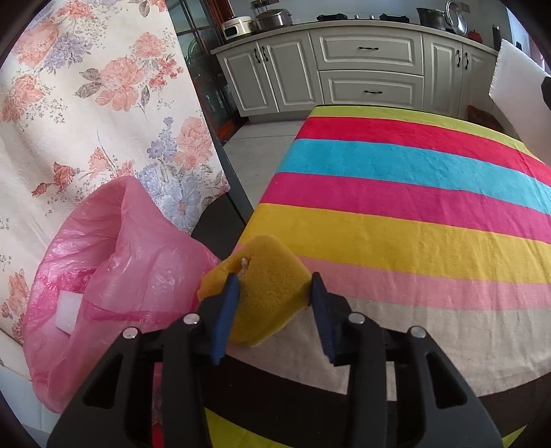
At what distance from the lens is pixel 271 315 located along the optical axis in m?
0.11

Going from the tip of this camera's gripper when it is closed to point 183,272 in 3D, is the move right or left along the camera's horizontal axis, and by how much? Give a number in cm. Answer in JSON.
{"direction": "left", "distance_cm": 5.6}

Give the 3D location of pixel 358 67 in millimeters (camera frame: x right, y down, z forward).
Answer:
(552, -1046, 1018)

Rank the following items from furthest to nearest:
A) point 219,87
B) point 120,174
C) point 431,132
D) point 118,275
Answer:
1. point 219,87
2. point 120,174
3. point 431,132
4. point 118,275

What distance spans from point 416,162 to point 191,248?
0.729 feet

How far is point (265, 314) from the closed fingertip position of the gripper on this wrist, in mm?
25

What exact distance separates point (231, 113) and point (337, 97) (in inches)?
41.13

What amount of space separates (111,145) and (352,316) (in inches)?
15.71

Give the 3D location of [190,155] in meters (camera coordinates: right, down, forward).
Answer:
(-0.183, -0.155, 0.422)

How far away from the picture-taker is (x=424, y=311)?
3.98 inches

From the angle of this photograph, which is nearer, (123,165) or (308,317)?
(308,317)

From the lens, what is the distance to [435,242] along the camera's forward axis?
12.4cm

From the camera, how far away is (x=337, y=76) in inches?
44.67

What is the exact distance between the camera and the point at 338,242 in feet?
0.49

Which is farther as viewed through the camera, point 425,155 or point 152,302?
point 425,155

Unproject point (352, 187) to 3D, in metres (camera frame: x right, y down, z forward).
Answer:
(0.070, -0.035, 0.179)

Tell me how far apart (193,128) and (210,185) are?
15.0cm

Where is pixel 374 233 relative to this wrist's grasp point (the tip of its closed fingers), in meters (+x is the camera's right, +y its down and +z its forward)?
(0.075, -0.030, 0.015)

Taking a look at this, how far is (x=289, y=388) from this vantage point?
9.9 centimetres

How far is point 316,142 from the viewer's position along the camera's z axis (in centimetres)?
23.5

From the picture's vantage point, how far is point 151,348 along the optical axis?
6.2cm

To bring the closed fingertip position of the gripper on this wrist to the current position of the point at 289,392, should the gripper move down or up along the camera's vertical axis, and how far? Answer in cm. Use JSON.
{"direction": "down", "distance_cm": 6.3}

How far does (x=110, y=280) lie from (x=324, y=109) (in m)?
0.34

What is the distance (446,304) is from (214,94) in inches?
80.77

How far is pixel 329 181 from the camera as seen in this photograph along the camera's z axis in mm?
191

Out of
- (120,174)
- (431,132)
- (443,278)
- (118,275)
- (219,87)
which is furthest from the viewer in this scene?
(219,87)

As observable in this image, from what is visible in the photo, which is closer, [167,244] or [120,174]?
[167,244]
